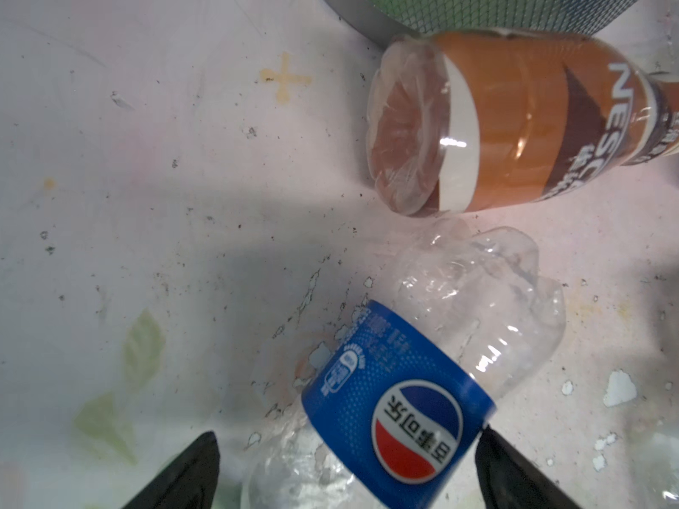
Q1. What's the depth to the table at (103, 154)? Measure in m. Number only.
A1. 0.135

Q2. What's the range from the camera to the spot at (70, 190)? Measure in m. Number only.
A2. 0.132

Q3. Would you say the spot at (208, 292) sits under 0.3 meters away from the camera? Answer yes or no.
A3. Yes

Q4. The spot at (297, 76) and the spot at (579, 176): which one is nearer to the camera?
A4. spot at (579, 176)

Q5. Tell me how far into the scene the spot at (350, 27) sits, measured from the camera. Measure in m. Number only.
A5. 0.154

Q6. Distance of the spot at (74, 125) from the lens? Measure in m. Number only.
A6. 0.135

